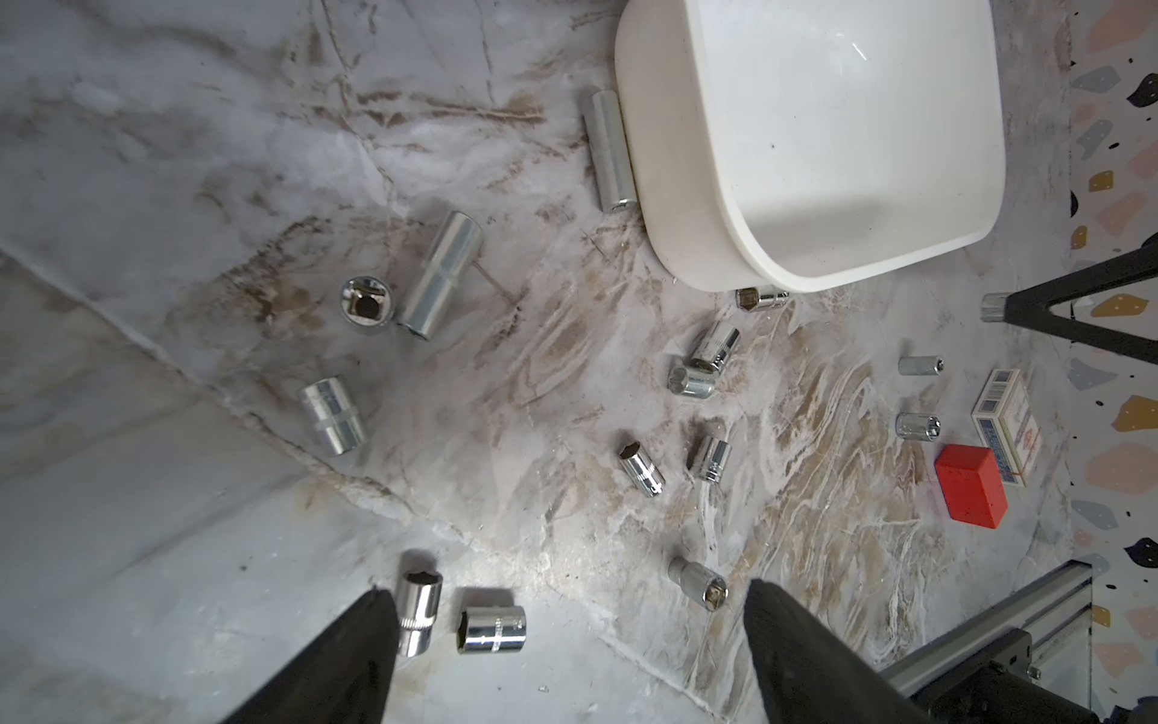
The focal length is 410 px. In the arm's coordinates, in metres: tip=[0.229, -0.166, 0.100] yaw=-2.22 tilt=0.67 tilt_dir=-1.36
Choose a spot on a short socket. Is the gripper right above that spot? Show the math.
Short socket: at (641, 469)
Where the gripper would land: (477, 506)
Offset right in the picture ~ 0.076 m
Offset up in the picture ~ 0.010 m
Picture right, in the arm's axes = (cos(yaw), sin(yaw)) = (cos(-2.22), sin(-2.22)) = (-0.605, -0.797)
Picture up, in the arm's axes = (-sin(yaw), cos(yaw)) = (0.797, -0.605)
Move = offset right * picture right + offset up * picture up = 0.076 * (-0.605, -0.797) + 0.010 * (0.797, -0.605) = (-0.038, -0.067) m
New position = tip + move = (0.229, -0.166) + (-0.038, -0.067) = (0.191, -0.233) m
Length of the move = sqrt((-0.038)**2 + (-0.067)**2) = 0.077 m
Lined up (within 0.02 m)? 0.077 >= 0.02, so no
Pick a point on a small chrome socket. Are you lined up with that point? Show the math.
Small chrome socket: at (918, 426)
Where the gripper would land: (477, 506)
Offset right in the picture ~ 0.327 m
Offset up in the picture ~ 0.018 m
Picture right, in the arm's axes = (cos(yaw), sin(yaw)) = (cos(-2.22), sin(-2.22)) = (-0.605, -0.797)
Picture up, in the arm's axes = (-sin(yaw), cos(yaw)) = (0.797, -0.605)
Move = offset right * picture right + offset up * picture up = 0.327 * (-0.605, -0.797) + 0.018 * (0.797, -0.605) = (-0.183, -0.272) m
New position = tip + move = (0.229, -0.166) + (-0.183, -0.272) = (0.046, -0.438) m
Length of the move = sqrt((-0.183)**2 + (-0.272)**2) = 0.328 m
Lined up (within 0.02 m)? 0.328 >= 0.02, so no
